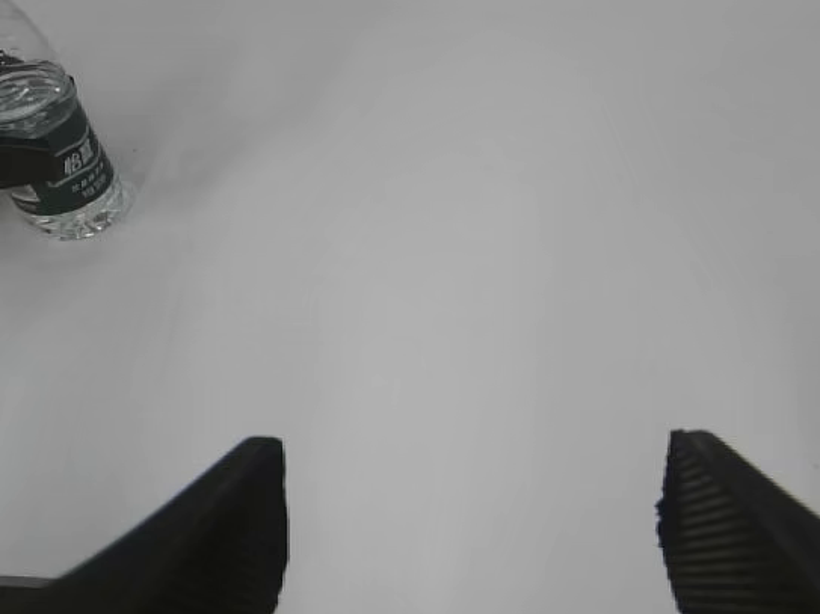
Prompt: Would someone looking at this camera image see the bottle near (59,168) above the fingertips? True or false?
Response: True

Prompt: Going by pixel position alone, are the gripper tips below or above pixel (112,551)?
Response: Above

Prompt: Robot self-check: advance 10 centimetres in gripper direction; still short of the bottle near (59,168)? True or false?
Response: True

